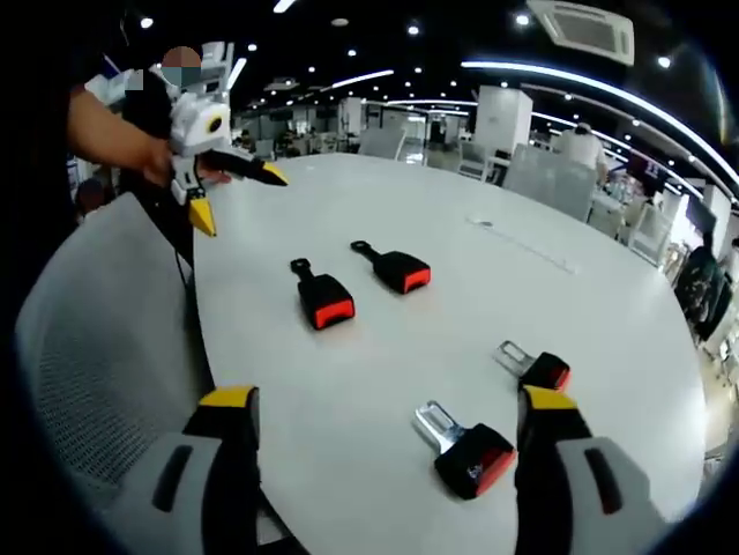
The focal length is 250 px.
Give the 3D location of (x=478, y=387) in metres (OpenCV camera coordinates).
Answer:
(0.095, 0.099, 0.201)

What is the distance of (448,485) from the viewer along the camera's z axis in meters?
0.13

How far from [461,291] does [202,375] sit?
13.45 inches

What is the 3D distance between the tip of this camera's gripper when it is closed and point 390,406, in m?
0.08

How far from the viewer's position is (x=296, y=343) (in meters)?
0.24

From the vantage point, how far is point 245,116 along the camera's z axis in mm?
4630

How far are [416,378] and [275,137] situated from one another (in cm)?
690.5

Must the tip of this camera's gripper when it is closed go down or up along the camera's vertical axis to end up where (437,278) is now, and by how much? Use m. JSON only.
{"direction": "up", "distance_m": 0.068}

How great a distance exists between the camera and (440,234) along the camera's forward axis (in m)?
0.48

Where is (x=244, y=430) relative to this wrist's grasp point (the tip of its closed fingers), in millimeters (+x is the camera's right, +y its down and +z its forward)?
(-51, -10, -61)

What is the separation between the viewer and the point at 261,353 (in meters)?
0.22

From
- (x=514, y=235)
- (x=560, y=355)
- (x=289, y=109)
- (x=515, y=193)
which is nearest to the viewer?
(x=560, y=355)

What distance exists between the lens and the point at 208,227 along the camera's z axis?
192 mm

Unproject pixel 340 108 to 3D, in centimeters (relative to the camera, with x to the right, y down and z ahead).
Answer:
(-102.5, -468.8, 527.1)

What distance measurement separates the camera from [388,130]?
1518 mm

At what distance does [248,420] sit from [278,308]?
0.729ft

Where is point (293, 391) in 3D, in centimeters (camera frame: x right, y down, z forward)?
(-7.5, 9.7, 19.3)

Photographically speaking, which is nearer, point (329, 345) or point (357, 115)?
point (329, 345)

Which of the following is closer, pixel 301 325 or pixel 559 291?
pixel 301 325

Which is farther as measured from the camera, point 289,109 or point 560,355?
point 289,109

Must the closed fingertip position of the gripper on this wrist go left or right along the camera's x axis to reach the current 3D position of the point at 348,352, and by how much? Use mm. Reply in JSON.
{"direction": "left", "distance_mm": 34}

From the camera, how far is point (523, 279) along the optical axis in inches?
14.04

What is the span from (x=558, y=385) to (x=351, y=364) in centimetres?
20.1

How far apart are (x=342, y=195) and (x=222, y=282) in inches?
17.96

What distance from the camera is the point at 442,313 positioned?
11.22 inches

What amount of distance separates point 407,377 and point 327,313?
10.4 cm

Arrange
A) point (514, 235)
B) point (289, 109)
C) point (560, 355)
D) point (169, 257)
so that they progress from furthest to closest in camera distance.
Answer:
1. point (289, 109)
2. point (514, 235)
3. point (169, 257)
4. point (560, 355)
